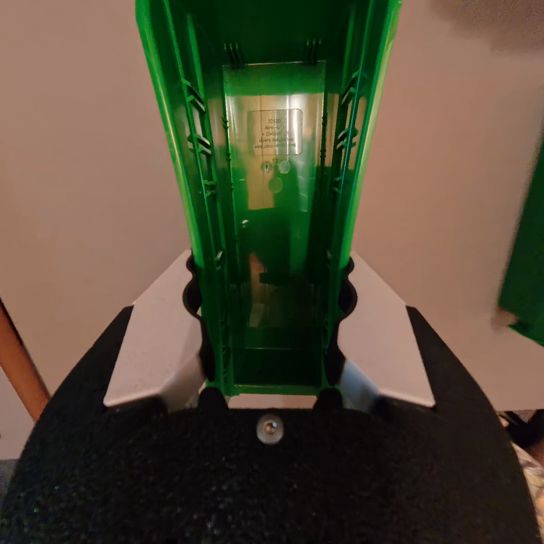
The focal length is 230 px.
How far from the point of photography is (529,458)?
486 mm

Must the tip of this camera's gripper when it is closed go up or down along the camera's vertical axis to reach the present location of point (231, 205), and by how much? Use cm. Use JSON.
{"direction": "up", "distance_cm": 3.8}

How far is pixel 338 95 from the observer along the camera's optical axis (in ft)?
0.461

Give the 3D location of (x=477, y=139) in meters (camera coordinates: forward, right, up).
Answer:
(0.250, 0.226, 0.146)

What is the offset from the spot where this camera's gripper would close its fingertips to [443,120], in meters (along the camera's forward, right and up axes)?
(0.090, 0.182, 0.146)

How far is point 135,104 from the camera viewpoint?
0.735 feet

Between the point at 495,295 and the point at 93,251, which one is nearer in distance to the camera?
the point at 93,251

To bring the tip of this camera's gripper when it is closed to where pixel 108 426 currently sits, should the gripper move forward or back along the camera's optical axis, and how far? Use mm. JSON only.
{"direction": "back", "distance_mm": 99}

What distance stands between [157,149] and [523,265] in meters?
0.447

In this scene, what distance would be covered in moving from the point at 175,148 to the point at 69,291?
29.6 cm

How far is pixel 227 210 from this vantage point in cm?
17.2

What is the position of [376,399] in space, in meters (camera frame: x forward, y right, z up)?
(0.061, 0.028, -0.034)

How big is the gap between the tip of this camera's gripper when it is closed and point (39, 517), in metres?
0.133

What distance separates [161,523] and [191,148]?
13.5cm

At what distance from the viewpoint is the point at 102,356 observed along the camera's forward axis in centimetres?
6.9

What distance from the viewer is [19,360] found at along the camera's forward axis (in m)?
0.317

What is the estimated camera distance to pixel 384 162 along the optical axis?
0.836 feet

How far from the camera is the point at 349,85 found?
11.9cm

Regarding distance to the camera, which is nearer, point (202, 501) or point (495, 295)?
point (202, 501)

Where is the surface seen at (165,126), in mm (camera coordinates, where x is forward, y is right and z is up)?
(102, -48, 65)

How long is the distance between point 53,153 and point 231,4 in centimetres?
23.5

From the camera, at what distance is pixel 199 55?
129 mm

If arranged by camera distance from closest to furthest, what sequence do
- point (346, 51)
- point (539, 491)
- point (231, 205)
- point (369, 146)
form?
point (369, 146) → point (346, 51) → point (231, 205) → point (539, 491)

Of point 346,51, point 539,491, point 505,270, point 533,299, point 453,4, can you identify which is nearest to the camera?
point 346,51

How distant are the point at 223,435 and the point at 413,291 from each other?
341 millimetres

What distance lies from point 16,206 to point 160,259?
6.24 inches

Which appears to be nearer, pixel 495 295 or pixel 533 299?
pixel 533 299
